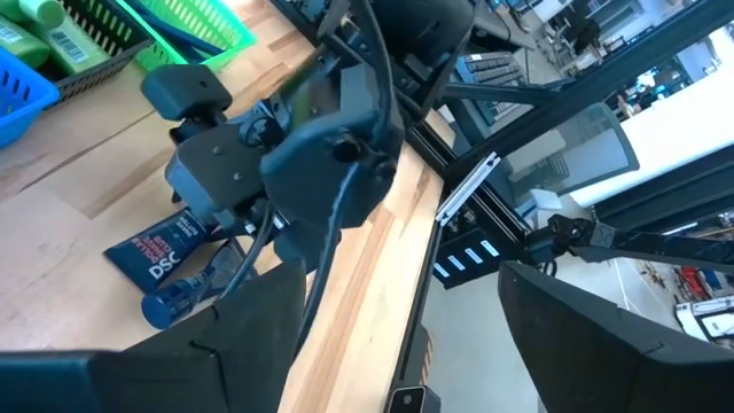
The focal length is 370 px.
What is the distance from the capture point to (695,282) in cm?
377.5

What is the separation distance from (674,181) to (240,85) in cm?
352.5

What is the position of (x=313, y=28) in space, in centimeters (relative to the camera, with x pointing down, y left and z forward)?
(-28.6, 8.9, 58.5)

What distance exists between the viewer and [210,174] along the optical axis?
0.242 metres

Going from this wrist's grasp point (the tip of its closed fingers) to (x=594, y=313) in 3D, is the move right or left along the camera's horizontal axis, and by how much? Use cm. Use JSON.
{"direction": "right", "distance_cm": 3.4}

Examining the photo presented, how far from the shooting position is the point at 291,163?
0.622ft

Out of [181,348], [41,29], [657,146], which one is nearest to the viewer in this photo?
[181,348]

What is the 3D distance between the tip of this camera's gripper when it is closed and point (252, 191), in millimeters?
174

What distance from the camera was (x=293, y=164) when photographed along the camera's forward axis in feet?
0.623

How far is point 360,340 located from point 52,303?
0.271m

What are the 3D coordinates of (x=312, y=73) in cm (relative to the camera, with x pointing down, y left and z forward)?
(-7.9, 3.4, 21.7)

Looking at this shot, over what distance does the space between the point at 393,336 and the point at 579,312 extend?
393 millimetres

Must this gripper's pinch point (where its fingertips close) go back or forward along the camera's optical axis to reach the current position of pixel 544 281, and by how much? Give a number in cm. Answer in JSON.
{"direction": "back", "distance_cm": 2.1}

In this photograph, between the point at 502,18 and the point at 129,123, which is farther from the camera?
the point at 502,18

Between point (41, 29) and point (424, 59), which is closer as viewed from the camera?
point (424, 59)

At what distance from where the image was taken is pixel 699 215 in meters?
2.774

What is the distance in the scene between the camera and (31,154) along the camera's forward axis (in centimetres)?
27.7

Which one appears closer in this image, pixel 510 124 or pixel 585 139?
pixel 510 124

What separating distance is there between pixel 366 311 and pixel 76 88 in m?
0.344

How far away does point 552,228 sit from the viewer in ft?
2.327

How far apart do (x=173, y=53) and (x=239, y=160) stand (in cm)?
16.4

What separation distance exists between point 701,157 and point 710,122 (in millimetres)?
261

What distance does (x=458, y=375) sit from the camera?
1.585 m

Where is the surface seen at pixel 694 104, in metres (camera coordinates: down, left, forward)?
(-0.797, -2.480, 2.809)

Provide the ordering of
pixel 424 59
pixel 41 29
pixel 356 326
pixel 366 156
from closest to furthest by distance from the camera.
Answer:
1. pixel 366 156
2. pixel 424 59
3. pixel 41 29
4. pixel 356 326

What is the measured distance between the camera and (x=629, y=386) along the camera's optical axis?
61 millimetres

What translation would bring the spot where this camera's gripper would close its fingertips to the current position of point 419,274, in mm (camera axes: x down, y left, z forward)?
(73, -59, 413)
